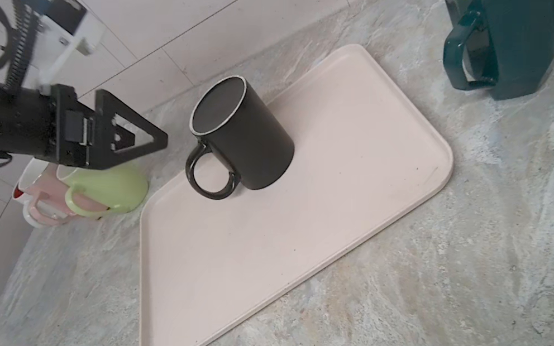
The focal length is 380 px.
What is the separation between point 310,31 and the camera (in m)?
0.617

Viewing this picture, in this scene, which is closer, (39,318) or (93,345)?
(93,345)

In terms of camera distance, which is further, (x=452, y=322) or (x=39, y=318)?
(x=39, y=318)

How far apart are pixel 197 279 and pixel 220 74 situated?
0.392 meters

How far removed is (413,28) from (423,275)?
0.310 metres

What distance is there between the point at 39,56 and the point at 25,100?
0.043m

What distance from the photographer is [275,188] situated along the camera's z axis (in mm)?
452

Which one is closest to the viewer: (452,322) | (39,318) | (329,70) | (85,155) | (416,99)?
(452,322)

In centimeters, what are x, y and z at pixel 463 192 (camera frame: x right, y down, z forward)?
(16.3, 1.7, 31.2)

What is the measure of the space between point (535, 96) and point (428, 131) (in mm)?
94

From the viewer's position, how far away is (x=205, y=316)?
402mm

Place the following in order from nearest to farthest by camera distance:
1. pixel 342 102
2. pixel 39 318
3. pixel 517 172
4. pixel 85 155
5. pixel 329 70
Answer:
pixel 517 172 < pixel 85 155 < pixel 342 102 < pixel 329 70 < pixel 39 318

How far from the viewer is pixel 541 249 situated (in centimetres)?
25.1

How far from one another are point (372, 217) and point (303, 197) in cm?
9.2

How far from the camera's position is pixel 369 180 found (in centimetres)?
37.7

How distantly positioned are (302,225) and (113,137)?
19.9 cm

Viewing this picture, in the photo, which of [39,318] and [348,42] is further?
[39,318]

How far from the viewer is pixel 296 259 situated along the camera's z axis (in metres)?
0.374

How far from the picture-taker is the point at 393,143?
0.385 m

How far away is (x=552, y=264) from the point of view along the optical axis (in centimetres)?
24.1

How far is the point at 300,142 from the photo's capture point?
475mm

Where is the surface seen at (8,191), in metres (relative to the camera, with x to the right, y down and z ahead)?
(-0.567, 0.045, 0.867)

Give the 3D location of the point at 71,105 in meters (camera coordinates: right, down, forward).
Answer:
(-0.182, -0.053, 0.372)
